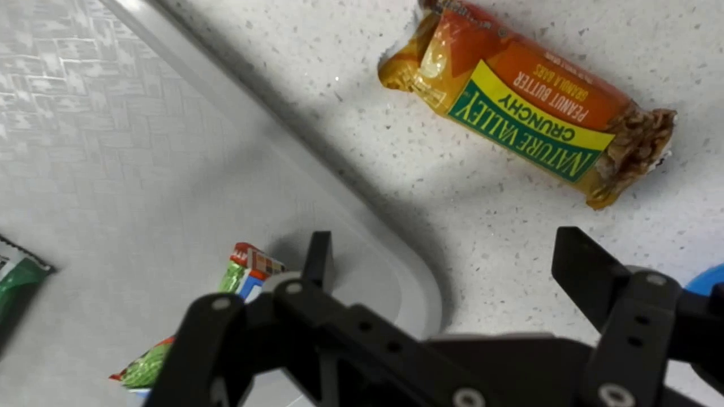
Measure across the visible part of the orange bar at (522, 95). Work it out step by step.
True size ≈ 11.8 cm
Endpoints: (415, 32), (651, 170)
Size in pixels = √((651 − 415)² + (170 − 32)²) = 273 px
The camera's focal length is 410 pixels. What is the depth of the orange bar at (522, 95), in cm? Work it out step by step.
Distance = focal length × true size / size in pixels = 410 × 11.8 / 273 = 17.7 cm
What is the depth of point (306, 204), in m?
0.208
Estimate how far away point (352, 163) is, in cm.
20.1
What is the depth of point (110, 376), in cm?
25.3
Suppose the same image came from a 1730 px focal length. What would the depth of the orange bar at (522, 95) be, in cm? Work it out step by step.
Distance = focal length × true size / size in pixels = 1730 × 11.8 / 273 = 74.8 cm
